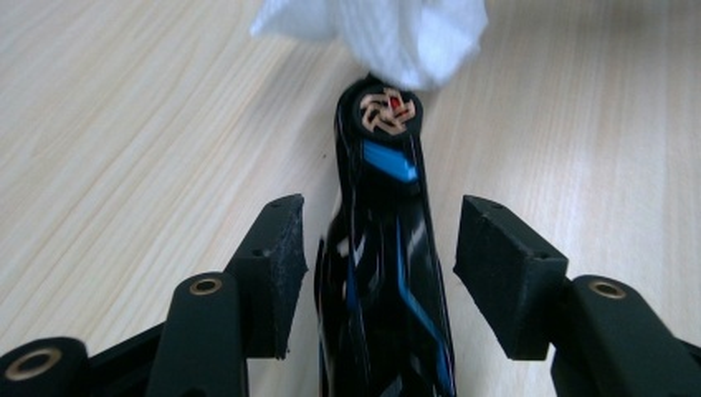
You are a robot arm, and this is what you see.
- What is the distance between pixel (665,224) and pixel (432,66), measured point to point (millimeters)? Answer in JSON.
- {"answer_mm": 123}
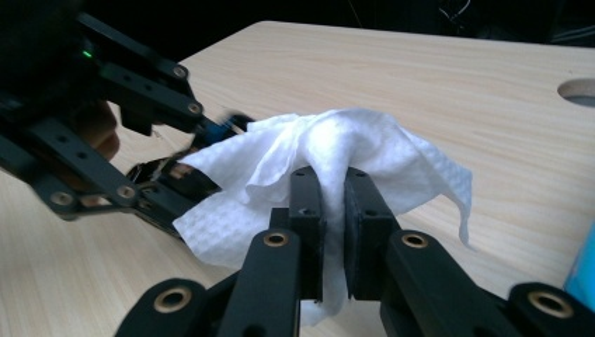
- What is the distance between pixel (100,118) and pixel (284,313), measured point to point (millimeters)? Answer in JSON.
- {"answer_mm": 169}
